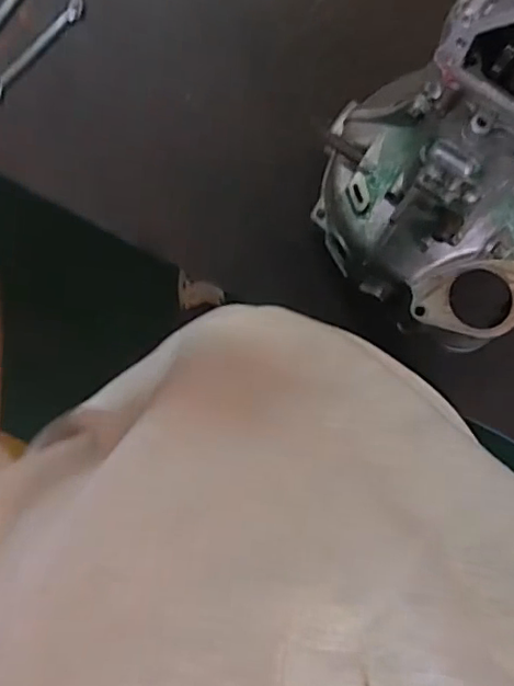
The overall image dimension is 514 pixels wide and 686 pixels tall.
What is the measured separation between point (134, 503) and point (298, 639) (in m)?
0.078

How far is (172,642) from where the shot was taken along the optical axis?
0.572ft

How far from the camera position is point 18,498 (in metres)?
0.253

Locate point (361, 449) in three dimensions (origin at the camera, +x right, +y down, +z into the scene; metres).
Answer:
(0.048, 0.049, 0.279)

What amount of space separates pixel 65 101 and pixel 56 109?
0.045 feet

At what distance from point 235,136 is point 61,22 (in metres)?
0.238

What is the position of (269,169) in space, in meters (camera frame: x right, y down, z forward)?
(0.014, -0.202, 0.706)

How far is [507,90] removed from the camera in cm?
39.7

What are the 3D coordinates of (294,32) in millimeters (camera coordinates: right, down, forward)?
(44, -363, 708)

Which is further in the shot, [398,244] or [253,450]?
[398,244]

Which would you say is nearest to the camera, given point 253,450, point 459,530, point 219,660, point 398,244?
point 219,660

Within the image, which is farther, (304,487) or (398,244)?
(398,244)

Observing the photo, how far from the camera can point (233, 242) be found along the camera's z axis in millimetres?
722

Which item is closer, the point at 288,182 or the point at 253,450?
the point at 253,450

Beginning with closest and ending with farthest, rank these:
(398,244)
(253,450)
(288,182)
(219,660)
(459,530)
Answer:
(219,660) → (459,530) → (253,450) → (398,244) → (288,182)

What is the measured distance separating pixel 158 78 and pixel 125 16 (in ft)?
0.251

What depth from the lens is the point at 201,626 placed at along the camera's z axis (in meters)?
0.181

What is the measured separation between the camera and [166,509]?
225 mm

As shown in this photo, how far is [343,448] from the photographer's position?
0.915 ft

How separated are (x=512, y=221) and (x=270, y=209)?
0.884 ft

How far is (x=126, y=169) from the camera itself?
29.17 inches

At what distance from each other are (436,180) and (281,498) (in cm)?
35.3

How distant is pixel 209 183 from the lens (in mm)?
723
